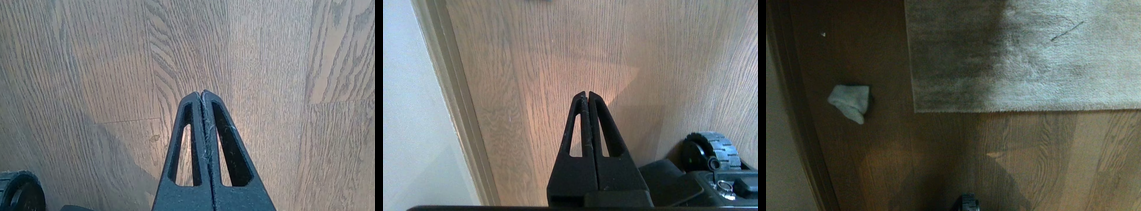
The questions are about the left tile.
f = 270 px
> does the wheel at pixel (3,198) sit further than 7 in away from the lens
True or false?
True
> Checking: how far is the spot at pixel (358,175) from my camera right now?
That's 52 cm.
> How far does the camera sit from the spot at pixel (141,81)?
Looks like 45 cm.
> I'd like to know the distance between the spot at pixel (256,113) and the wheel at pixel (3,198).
roughly 43 cm
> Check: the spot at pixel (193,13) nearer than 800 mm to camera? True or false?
True
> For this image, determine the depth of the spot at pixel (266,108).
The camera is 46 cm from the spot at pixel (266,108).
